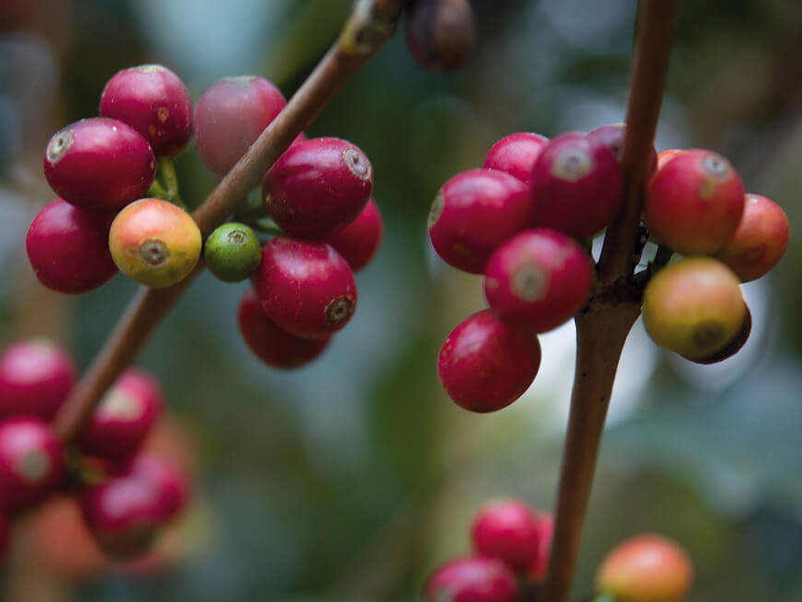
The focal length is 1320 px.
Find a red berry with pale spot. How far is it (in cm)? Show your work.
Location: (305, 287)
Edge pixels: (263, 249), (345, 323)
Size in pixels = √((345 − 263)² + (323 − 249)²) = 110 px
Physical size ≈ 1.5 cm
Depth = focal length × physical size / size in pixels = 1320 × 1.5 / 110 = 18.0 cm
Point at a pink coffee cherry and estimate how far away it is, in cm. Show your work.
Location: (318, 187)
Edge pixels: (268, 212), (368, 161)
Size in pixels = √((368 − 268)² + (212 − 161)²) = 112 px
Physical size ≈ 1.5 cm
Depth = focal length × physical size / size in pixels = 1320 × 1.5 / 112 = 17.7 cm
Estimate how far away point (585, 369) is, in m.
0.172
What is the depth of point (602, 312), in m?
0.170
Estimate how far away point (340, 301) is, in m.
0.182
